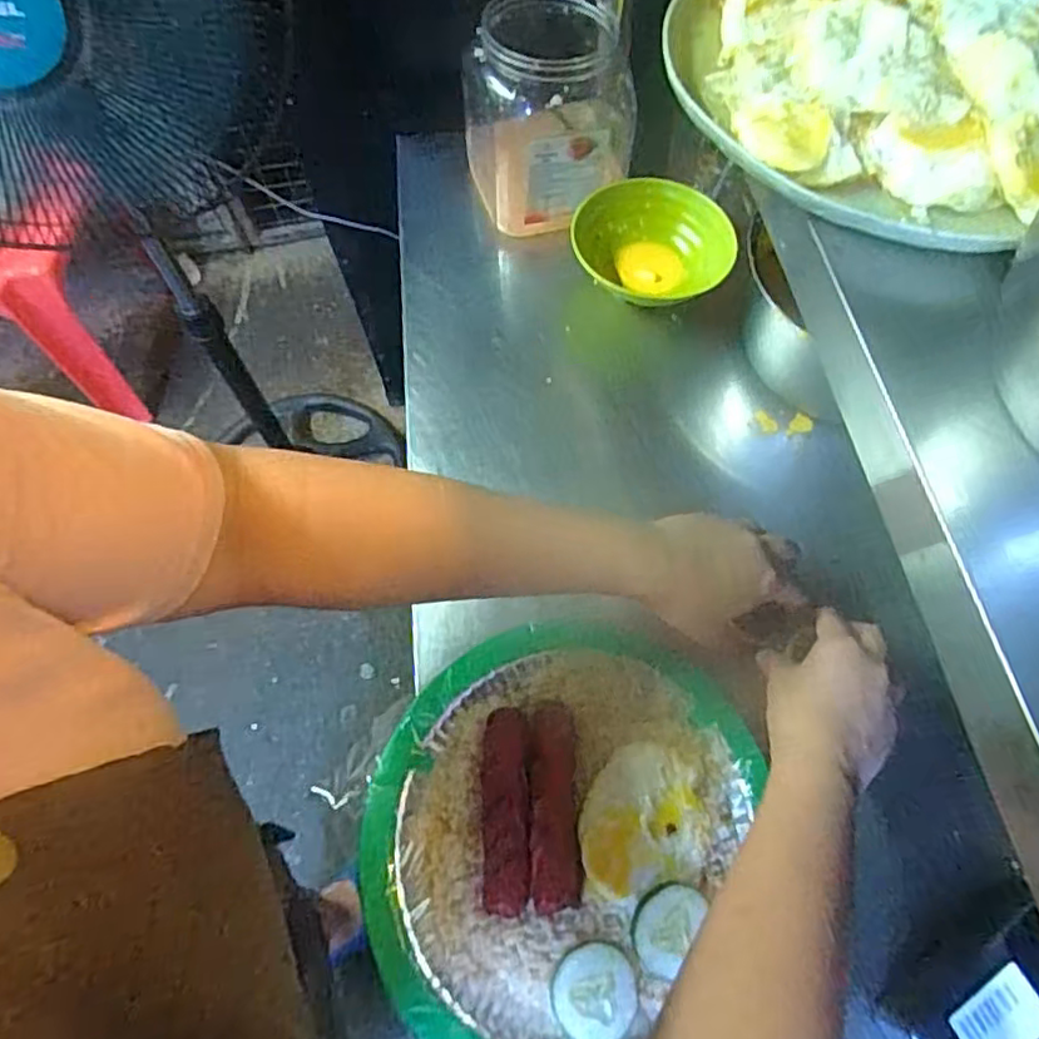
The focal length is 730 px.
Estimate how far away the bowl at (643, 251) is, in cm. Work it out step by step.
Opposite edges: (570, 242), (738, 242)
Actual size ≈ 15.6 cm
Size in pixels = 738 − 570 = 168 px
Depth = focal length × actual size ÷ size in pixels = 730 × 15.6 ÷ 168 = 67.8 cm
